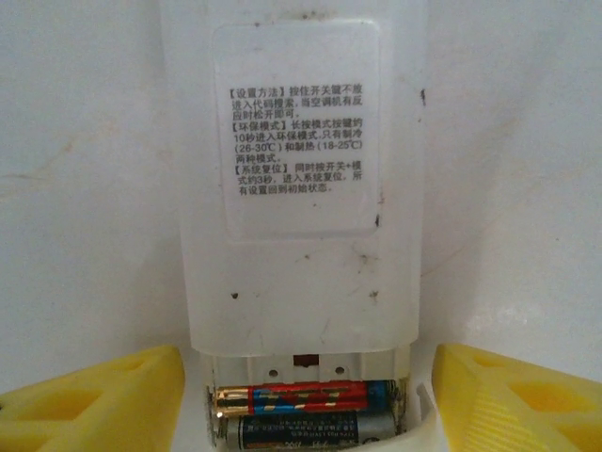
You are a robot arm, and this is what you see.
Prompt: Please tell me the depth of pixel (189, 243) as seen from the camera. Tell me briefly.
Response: Roughly 0.08 m from the viewpoint.

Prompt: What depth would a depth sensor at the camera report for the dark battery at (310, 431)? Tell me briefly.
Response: The dark battery at (310, 431) sits about 0.09 m away.

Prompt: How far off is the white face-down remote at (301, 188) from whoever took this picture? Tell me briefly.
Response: About 0.08 m.

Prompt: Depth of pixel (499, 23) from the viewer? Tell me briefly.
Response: Roughly 0.09 m.

